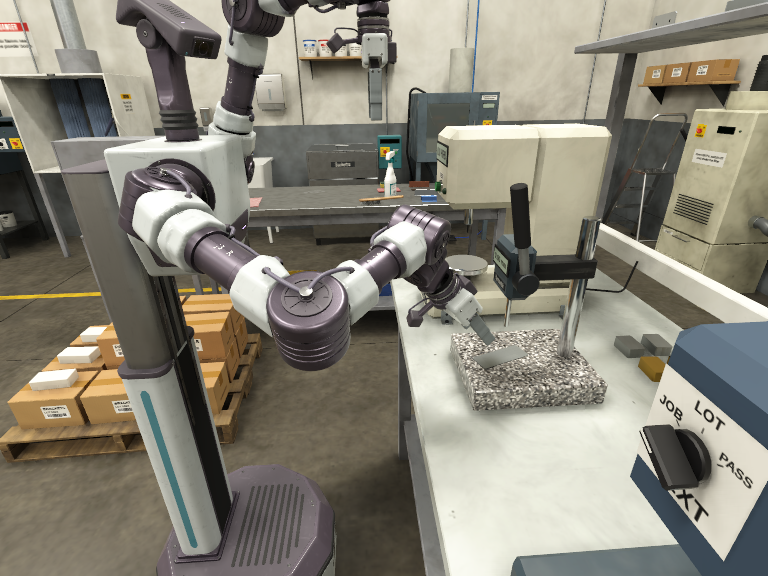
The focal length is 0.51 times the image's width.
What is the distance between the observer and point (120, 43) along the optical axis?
416.1cm

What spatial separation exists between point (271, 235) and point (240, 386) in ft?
8.864

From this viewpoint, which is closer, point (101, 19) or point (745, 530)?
point (745, 530)

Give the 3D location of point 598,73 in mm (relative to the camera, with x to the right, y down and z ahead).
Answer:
(2400, -2400, 4566)

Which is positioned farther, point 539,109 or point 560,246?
point 539,109

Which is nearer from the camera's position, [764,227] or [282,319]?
[282,319]

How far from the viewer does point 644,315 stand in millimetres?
1160

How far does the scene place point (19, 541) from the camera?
4.969 ft

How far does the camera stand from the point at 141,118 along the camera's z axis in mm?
4197

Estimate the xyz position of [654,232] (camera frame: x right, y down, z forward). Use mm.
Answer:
(2949, -605, 4450)

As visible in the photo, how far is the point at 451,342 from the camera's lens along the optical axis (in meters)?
0.994

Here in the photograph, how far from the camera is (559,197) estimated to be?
1029 millimetres

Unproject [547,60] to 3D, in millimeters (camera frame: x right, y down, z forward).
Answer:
(1794, -2496, 4478)

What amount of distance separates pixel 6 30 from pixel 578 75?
5947 mm

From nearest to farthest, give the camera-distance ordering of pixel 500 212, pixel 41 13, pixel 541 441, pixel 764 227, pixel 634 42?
1. pixel 541 441
2. pixel 634 42
3. pixel 500 212
4. pixel 764 227
5. pixel 41 13

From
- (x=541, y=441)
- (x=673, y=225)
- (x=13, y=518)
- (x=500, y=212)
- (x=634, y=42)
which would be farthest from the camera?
(x=673, y=225)

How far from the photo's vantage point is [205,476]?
1132mm

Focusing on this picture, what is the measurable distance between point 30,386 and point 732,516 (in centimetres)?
243.1

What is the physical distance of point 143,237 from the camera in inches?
23.27

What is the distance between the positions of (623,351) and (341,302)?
0.822 meters

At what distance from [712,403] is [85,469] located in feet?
7.521

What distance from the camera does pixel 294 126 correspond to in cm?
459.4

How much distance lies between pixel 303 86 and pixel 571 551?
187.84 inches
